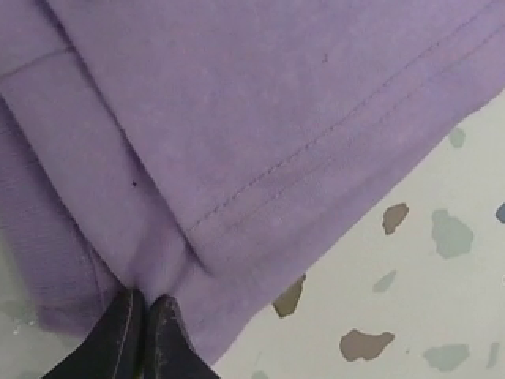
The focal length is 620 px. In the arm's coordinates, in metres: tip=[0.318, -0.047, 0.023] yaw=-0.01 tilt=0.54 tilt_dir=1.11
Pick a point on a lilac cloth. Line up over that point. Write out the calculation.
Lilac cloth: at (228, 21)
Going straight down, the gripper lands at: (135, 278)
Error right in the picture: about 0.021 m
Error up in the picture: about 0.065 m
Picture right, in the arm's axes = (cos(yaw), sin(yaw)) = (cos(-0.01), sin(-0.01)) = (1.000, -0.010)
Picture up, in the arm's axes = (-sin(yaw), cos(yaw)) = (0.010, 1.000)
Move = error right * picture right + error up * picture up = 0.021 * (1.000, -0.010) + 0.065 * (0.010, 1.000) = (0.022, 0.065) m
Goal = tip + move = (0.318, -0.047) + (0.022, 0.065) = (0.340, 0.018) m
Length of the move = sqrt(0.022^2 + 0.065^2) = 0.069 m
Already lined up (within 0.02 m)? 0.069 >= 0.02, so no
